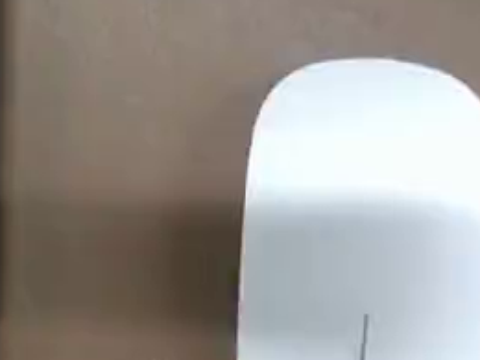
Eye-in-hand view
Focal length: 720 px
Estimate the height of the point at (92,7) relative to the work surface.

0.0 inches

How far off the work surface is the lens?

6.9 inches

